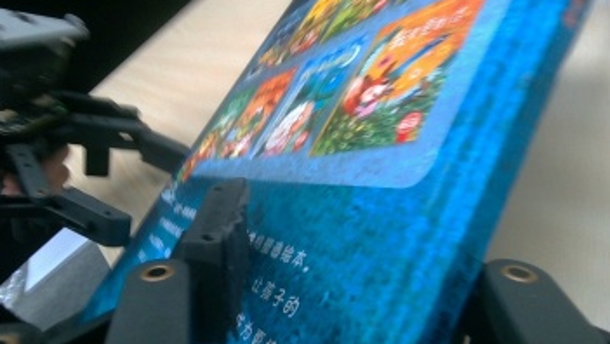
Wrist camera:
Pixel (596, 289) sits 12.4 cm from the camera.
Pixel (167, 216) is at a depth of 19.2 cm.
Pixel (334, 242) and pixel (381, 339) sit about 2.4 cm from each other.
